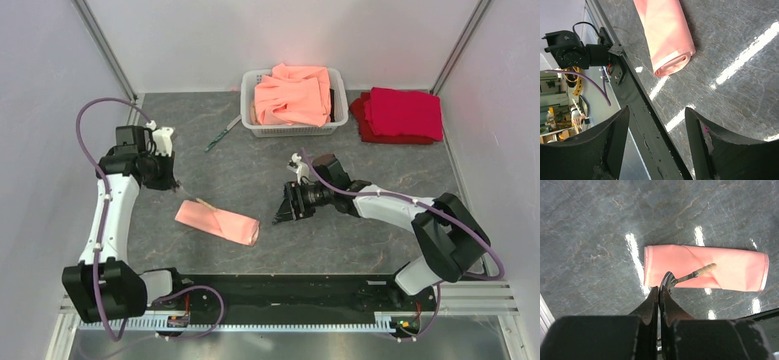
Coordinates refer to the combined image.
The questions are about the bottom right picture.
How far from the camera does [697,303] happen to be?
33.3 cm

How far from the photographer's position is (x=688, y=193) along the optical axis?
26.4 centimetres

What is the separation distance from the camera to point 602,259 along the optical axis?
0.28 m

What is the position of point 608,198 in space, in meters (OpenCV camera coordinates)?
(-0.094, -0.125, 0.255)

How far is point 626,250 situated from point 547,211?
14.8 centimetres

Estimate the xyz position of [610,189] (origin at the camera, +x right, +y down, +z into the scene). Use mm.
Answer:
(-89, -139, 251)

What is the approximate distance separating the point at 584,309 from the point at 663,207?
26.6 cm

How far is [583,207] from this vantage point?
25.5 cm

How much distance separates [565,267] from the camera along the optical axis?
0.28 meters

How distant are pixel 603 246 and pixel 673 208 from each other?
15.0 cm

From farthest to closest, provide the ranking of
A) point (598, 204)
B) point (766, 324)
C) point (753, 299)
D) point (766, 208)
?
point (766, 324) → point (753, 299) → point (766, 208) → point (598, 204)

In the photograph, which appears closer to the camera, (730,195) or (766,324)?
(730,195)

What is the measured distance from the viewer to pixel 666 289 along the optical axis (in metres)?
0.13

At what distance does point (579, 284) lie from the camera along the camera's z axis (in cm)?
29.5

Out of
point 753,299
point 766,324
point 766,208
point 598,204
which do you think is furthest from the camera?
point 766,324

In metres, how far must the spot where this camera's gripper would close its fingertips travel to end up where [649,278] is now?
0.12

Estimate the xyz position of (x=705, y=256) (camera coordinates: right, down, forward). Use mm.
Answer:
(84, -27, 281)

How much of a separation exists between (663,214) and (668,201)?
2.4 centimetres

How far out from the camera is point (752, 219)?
0.29 m

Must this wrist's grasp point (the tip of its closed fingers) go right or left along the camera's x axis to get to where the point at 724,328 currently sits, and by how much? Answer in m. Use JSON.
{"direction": "right", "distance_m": 0.016}

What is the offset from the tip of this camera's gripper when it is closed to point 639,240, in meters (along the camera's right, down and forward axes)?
(-0.041, -0.075, 0.131)

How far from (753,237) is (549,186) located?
38.9 centimetres

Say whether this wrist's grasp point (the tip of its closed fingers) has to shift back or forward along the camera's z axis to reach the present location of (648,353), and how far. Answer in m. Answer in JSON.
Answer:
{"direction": "back", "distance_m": 0.087}

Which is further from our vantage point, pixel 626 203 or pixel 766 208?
pixel 766 208

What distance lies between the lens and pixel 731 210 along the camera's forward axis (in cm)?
27.9

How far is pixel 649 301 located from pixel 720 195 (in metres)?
0.26
